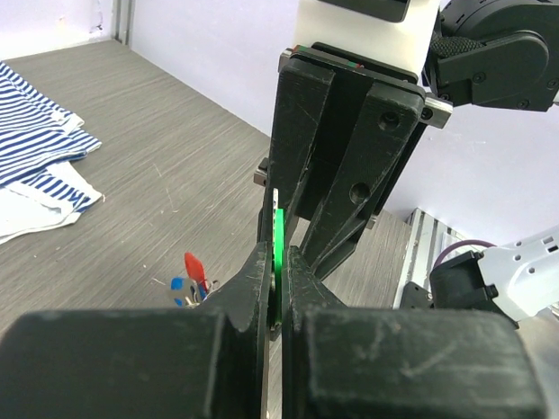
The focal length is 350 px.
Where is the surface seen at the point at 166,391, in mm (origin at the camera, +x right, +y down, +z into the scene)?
(-10, 16, 30)

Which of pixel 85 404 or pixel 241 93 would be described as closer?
pixel 85 404

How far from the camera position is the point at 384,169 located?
148mm

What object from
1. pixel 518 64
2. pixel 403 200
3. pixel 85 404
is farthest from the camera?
pixel 403 200

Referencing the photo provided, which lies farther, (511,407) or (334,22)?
(334,22)

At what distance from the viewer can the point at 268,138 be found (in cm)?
68.0

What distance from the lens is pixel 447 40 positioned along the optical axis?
19.2 cm

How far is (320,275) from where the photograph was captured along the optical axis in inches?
7.58

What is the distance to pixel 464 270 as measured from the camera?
0.378m

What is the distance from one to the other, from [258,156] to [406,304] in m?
0.339

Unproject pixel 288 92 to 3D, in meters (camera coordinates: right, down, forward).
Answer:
(0.004, -0.049, 0.147)

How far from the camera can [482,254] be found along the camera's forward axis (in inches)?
14.63

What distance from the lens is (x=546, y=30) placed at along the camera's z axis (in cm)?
18.0

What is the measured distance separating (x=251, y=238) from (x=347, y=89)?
356 millimetres

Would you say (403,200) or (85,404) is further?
(403,200)

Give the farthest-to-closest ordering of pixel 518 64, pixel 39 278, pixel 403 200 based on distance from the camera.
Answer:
pixel 403 200, pixel 39 278, pixel 518 64

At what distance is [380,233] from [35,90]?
0.576 metres

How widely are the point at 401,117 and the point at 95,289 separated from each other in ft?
1.136

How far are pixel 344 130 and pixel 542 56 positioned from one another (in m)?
0.112

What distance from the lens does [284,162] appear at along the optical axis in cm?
16.0

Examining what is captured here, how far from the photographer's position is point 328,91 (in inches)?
5.66

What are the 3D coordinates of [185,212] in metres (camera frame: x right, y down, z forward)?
(-0.126, 0.004, 0.476)

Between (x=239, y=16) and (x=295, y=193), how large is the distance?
23.12 inches
